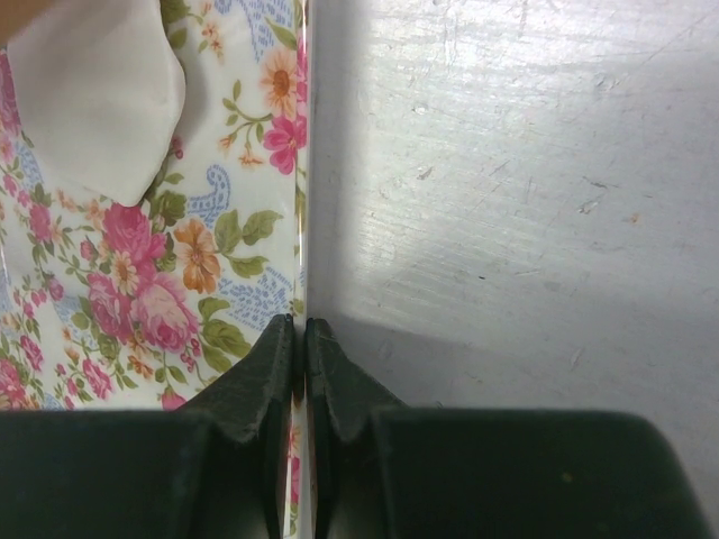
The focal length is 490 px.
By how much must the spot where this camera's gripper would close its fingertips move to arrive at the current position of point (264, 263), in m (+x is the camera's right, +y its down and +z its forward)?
(-0.011, -0.020, 0.000)

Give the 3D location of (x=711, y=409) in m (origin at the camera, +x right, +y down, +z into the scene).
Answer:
(0.075, 0.030, 0.111)

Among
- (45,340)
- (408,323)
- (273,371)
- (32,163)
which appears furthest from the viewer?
(45,340)

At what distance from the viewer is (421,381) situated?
0.140 meters

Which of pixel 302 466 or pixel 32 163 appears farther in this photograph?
pixel 32 163

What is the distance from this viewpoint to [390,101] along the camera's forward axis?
0.403ft

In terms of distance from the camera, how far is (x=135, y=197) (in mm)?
159

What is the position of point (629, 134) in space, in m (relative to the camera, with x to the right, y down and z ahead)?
(0.054, -0.027, 0.104)

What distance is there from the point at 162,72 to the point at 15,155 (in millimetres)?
104

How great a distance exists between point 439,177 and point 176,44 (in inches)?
3.46

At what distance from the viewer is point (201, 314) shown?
0.544ft

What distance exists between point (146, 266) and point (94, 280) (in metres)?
0.035

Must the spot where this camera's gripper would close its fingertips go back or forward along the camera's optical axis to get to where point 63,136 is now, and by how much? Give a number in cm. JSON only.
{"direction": "forward", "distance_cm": 2.0}

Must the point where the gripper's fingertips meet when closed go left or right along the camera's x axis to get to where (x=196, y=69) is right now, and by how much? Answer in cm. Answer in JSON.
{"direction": "left", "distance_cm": 3.0}

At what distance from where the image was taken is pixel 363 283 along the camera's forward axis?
0.459 ft

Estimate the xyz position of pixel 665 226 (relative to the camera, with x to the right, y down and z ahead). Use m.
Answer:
(0.062, -0.009, 0.106)

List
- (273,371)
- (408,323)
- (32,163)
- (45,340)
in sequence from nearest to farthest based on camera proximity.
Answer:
(273,371) < (408,323) < (32,163) < (45,340)

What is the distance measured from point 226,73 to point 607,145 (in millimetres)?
99

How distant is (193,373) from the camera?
0.578ft

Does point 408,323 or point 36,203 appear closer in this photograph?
point 408,323

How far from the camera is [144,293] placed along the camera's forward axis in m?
0.176

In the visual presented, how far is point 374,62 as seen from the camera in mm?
122

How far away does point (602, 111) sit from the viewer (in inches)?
4.13

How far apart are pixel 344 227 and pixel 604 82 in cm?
6.9

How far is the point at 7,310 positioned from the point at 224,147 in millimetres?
175

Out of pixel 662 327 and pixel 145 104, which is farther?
pixel 145 104

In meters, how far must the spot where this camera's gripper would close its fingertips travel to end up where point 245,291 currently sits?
0.022
